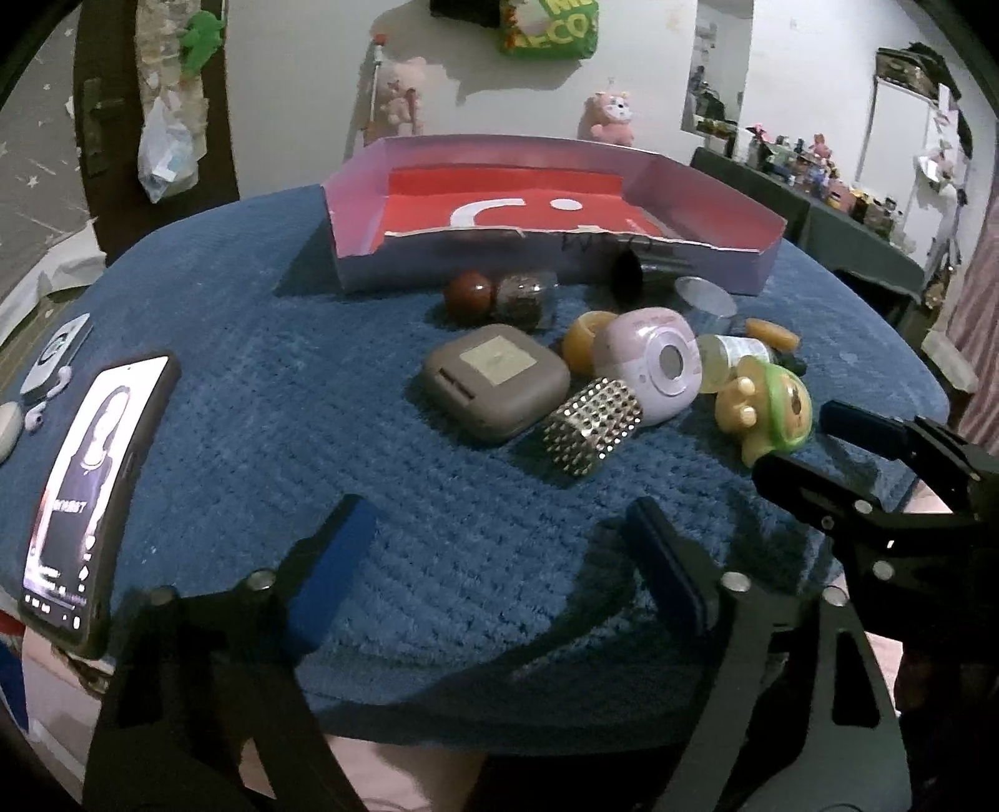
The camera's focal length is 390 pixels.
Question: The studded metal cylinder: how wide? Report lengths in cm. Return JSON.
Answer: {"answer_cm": 2}

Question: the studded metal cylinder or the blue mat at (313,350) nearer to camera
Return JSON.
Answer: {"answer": "studded metal cylinder"}

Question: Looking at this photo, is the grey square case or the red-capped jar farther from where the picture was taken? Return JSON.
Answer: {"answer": "red-capped jar"}

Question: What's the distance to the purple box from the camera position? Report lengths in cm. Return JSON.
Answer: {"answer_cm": 23}

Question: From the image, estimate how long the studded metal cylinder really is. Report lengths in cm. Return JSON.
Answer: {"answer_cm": 4}

